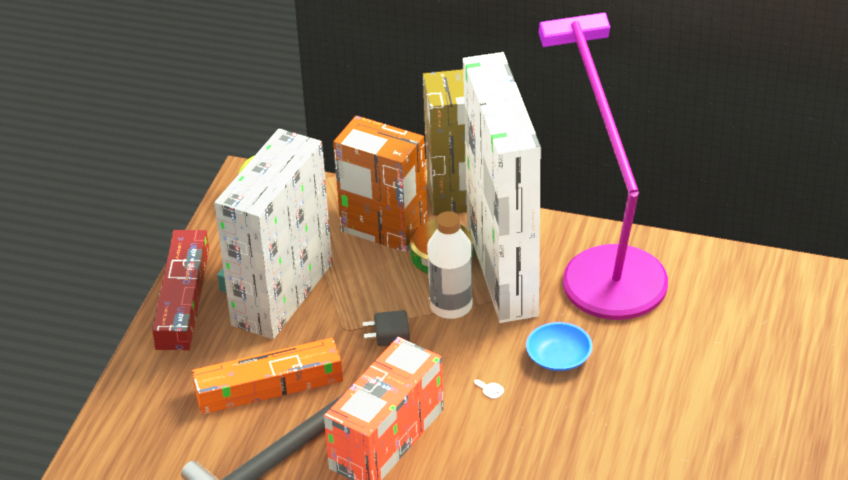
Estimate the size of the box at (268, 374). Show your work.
Physical size ≈ 18.6 cm
Edges: (195, 392), (339, 358)
Size in pixels = √((339 − 195)² + (392 − 358)²) = 148 px
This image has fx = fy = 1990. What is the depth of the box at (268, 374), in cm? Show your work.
Depth = focal length × physical size / size in pixels = 1990 × 18.6 / 148 = 250.1 cm
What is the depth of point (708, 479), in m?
2.403
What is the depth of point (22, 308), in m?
3.611
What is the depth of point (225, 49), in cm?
418.1
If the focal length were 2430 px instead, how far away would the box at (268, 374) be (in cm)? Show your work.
Depth = focal length × physical size / size in pixels = 2430 × 18.6 / 148 = 305.4 cm
